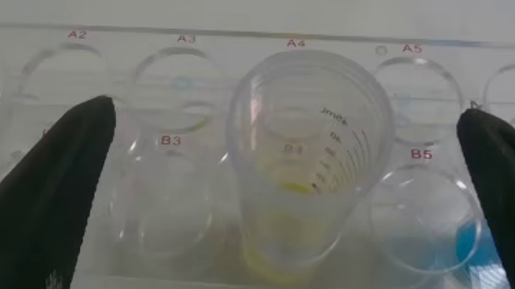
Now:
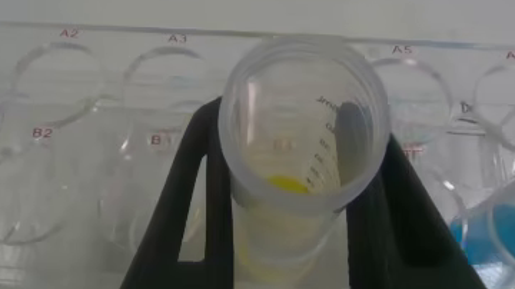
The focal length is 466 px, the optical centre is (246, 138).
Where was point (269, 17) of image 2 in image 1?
[277, 17]
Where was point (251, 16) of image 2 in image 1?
[258, 16]
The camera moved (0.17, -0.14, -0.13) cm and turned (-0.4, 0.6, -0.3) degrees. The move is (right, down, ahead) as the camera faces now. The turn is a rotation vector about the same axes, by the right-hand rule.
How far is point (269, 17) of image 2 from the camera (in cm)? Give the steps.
Same point in image 1: (277, 17)
Lens distortion: small
Without the rotation = (277, 17) rotated by (0.4, -0.6, 0.3) degrees = (273, 14)
Parallax in x = 273 - 269 = 4 px, too small to triangulate
Depth by eye ≈ 24.3 cm
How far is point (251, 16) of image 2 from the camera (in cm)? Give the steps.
Same point in image 1: (258, 16)
Lens distortion: small
Without the rotation = (258, 16) rotated by (0.4, -0.6, 0.3) degrees = (254, 13)
Parallax in x = 254 - 251 = 3 px, too small to triangulate
Depth by eye ≈ 24.3 cm
